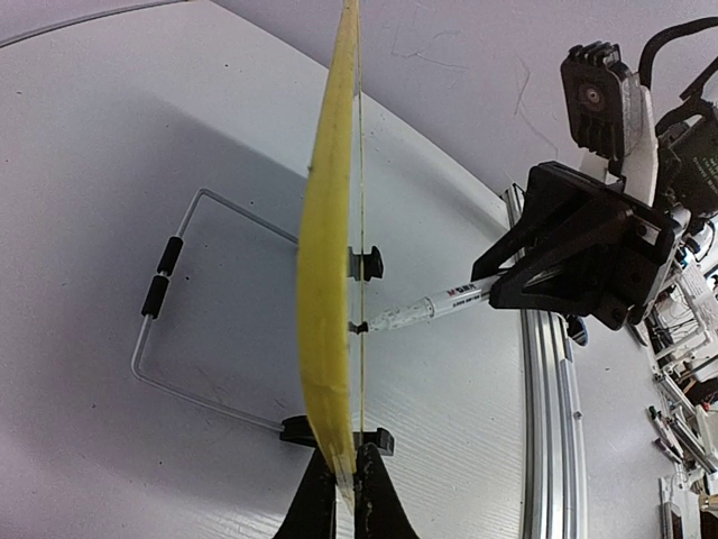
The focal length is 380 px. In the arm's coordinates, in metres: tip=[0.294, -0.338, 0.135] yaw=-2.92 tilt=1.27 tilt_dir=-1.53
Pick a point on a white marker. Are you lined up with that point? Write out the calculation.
White marker: pixel (452, 300)
Going straight down, the gripper lands at: (230, 502)
Gap right in the picture ≈ 0.046 m
Gap up in the picture ≈ 0.068 m
Picture right, in the arm's axes = (cos(yaw), sin(yaw)) = (cos(-2.92), sin(-2.92)) = (-0.976, -0.220)
Picture up, in the arm's axes = (-sin(yaw), cos(yaw)) = (0.220, -0.976)
Move = gap right × picture right + gap up × picture up = 0.046 × (-0.976, -0.220) + 0.068 × (0.220, -0.976) = (-0.030, -0.076) m
Target = tip + move = (0.294, -0.338) + (-0.030, -0.076) = (0.264, -0.414) m
Length of the move = √((-0.030)² + (-0.076)²) = 0.082 m
Lined up (within 0.02 m)? 0.082 ≥ 0.02, so no
